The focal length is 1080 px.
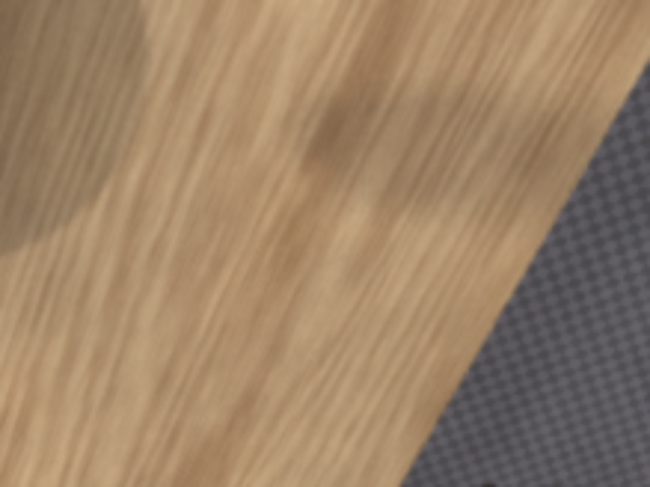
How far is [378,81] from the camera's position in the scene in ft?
0.795

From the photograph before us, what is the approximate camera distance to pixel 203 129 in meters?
0.242

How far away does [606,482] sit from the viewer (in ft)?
4.242

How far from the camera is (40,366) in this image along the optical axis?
10.52 inches

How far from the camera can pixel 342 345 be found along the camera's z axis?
0.277m
